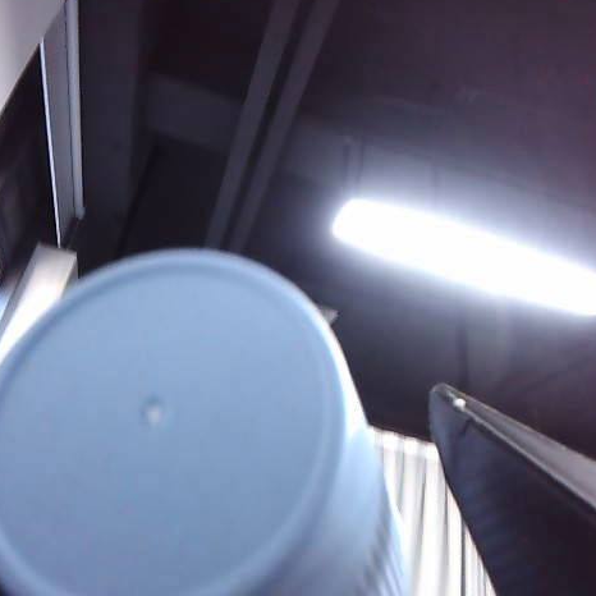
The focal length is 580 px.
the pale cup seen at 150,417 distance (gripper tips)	2 inches
